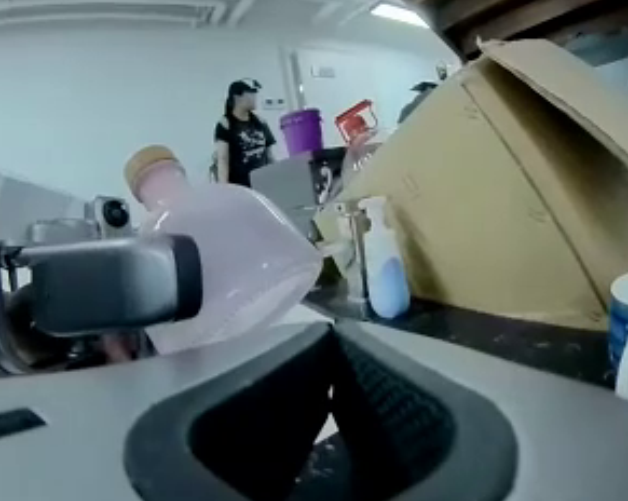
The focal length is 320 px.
* **the point at (324, 445) observed depth:** 0.27 m
* **the point at (124, 5)/the point at (281, 74) farther from lens:** The point at (281, 74)
* **the point at (285, 182) depth estimate:** 1.06 m
* **distance between the point at (324, 445) and the point at (281, 74):** 3.01 m
* **viewer distance to the point at (564, 236):** 0.28 m
